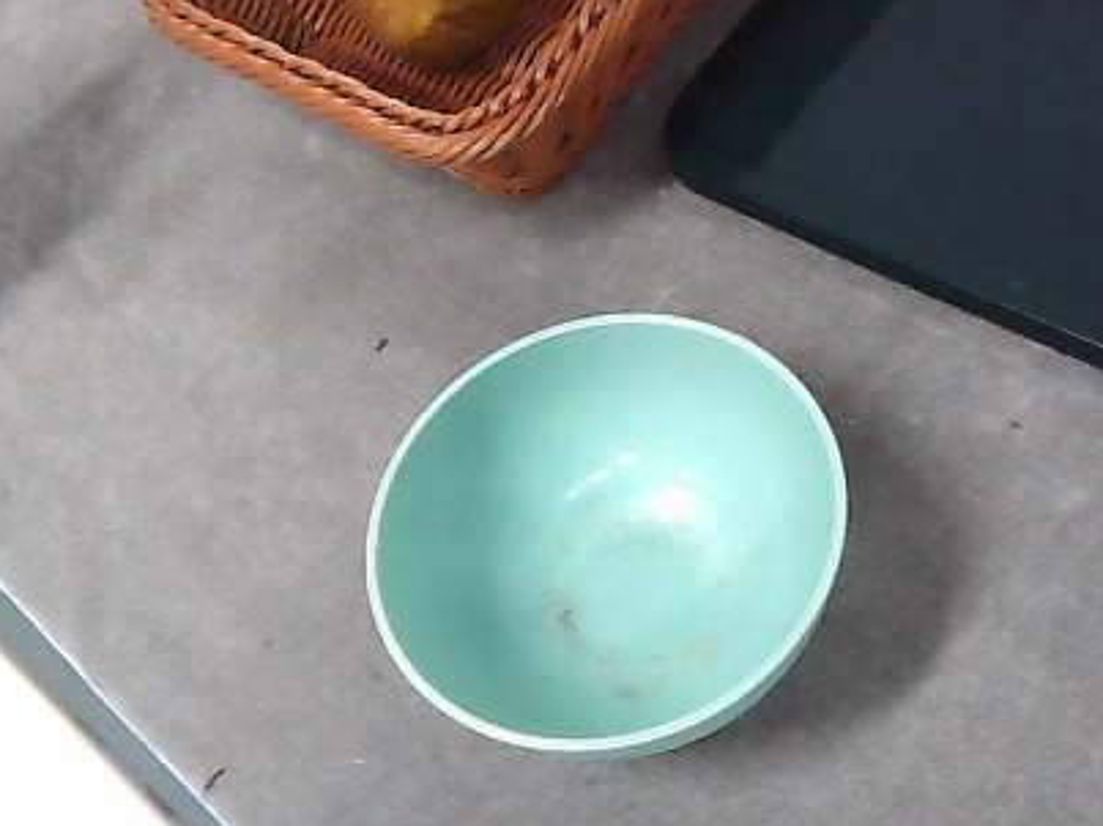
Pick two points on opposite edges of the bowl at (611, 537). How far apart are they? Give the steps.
Actual span ≈ 12.1 cm
Opposite edges: (368, 536), (847, 536)
Span in pixels = 847 − 368 = 479 px
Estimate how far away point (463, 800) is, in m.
0.350
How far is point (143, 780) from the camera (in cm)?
39.4
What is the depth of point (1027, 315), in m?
0.335
